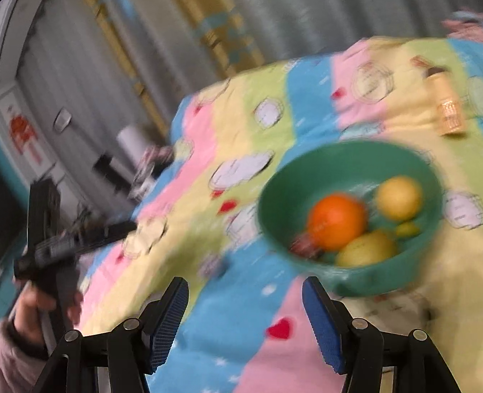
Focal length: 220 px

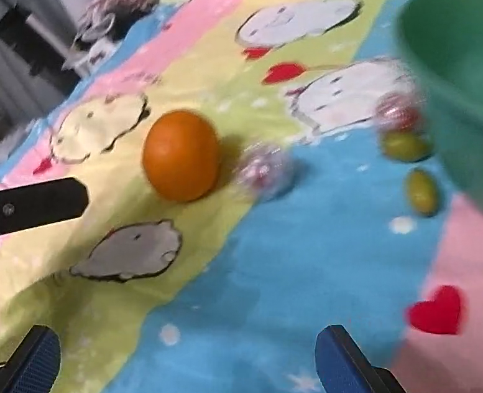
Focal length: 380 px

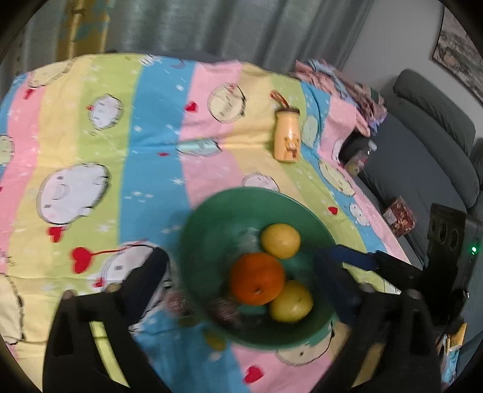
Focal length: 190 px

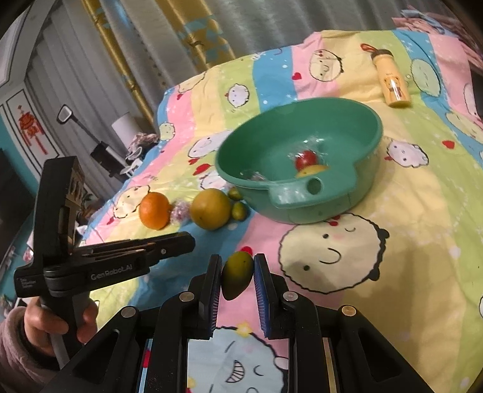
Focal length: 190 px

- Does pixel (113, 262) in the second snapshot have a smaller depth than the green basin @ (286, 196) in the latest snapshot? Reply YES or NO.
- NO
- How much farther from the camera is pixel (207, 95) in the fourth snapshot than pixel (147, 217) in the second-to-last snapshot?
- 32.6 cm
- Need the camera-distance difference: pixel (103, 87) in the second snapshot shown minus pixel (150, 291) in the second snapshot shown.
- Approximately 28.7 cm
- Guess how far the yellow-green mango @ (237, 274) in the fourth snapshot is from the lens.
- Approximately 10.4 cm
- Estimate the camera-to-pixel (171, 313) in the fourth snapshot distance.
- Approximately 6.3 cm
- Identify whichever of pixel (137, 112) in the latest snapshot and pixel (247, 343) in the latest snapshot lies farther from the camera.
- Pixel (137, 112) in the latest snapshot
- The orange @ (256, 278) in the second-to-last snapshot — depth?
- Approximately 17.8 cm
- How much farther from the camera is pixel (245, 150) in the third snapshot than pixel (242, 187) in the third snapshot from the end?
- 22.0 cm
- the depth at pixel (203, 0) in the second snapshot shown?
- Approximately 59.9 cm
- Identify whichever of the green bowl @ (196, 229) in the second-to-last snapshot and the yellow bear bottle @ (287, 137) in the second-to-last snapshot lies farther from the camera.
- The yellow bear bottle
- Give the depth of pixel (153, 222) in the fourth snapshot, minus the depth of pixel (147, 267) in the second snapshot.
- 6.0 cm
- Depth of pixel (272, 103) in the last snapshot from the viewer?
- Approximately 51.2 cm
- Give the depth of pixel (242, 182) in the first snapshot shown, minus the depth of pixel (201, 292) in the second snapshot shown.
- 26.5 cm
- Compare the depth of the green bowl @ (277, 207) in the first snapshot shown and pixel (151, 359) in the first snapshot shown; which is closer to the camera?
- Pixel (151, 359) in the first snapshot shown
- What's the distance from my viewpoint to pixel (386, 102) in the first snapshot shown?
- Approximately 36.8 cm
